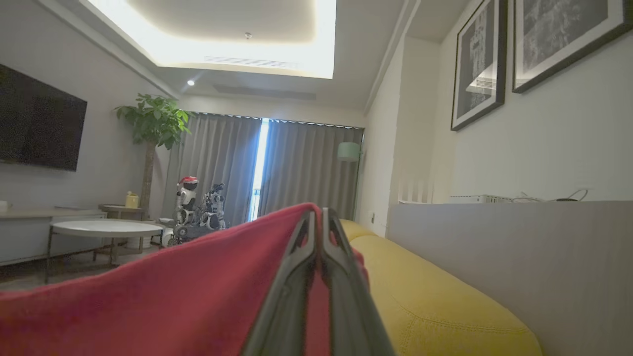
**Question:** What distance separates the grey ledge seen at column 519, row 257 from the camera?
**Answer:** Around 0.52 m.

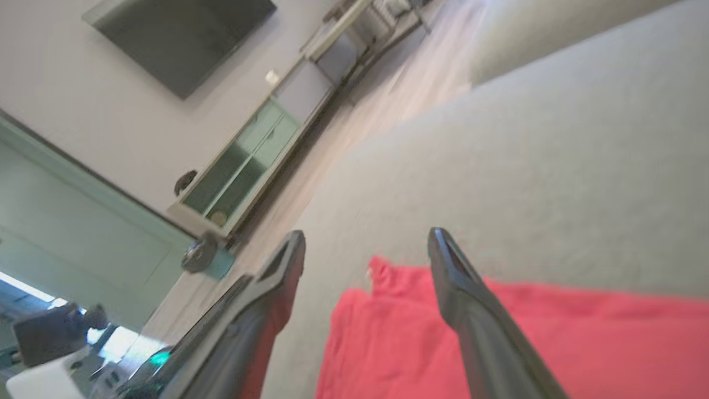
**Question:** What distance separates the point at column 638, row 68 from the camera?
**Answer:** Around 0.21 m.

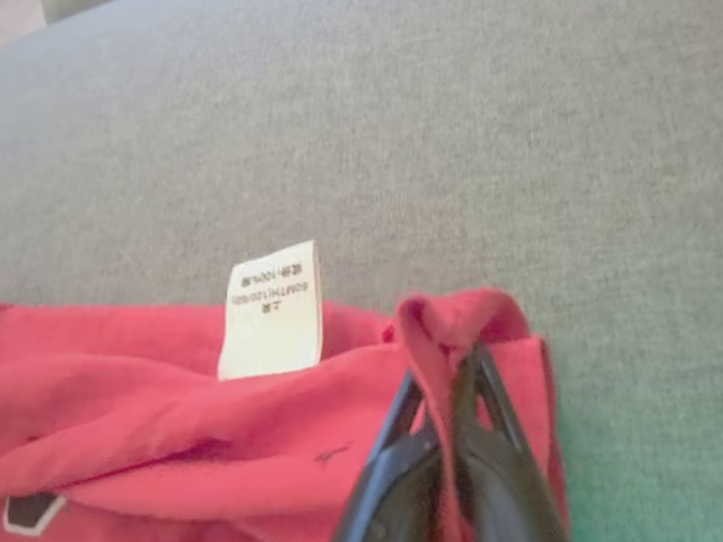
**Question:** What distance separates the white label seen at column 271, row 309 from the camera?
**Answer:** Around 0.14 m.

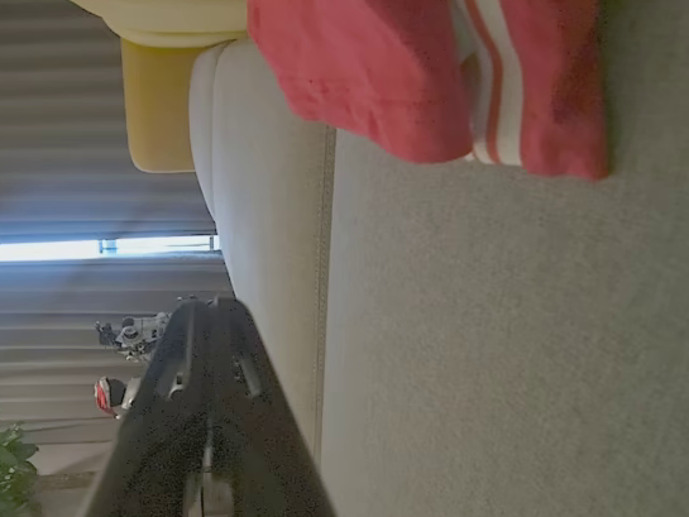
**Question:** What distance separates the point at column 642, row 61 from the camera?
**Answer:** Around 0.17 m.

